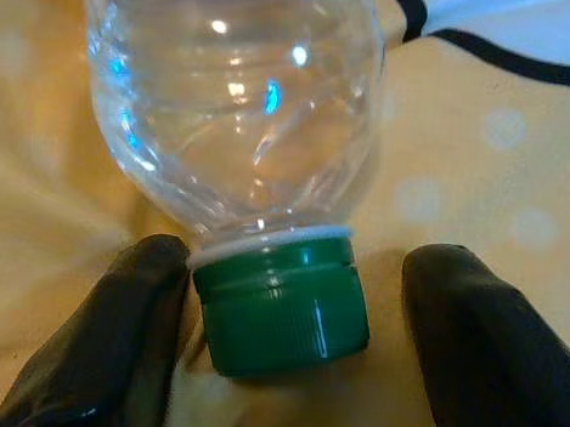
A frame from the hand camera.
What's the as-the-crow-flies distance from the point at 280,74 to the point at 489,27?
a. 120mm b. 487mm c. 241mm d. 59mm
d. 59mm
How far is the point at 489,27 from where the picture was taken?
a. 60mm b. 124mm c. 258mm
b. 124mm
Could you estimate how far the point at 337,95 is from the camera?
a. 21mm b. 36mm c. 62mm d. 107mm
d. 107mm
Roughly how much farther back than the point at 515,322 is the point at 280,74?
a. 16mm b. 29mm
b. 29mm
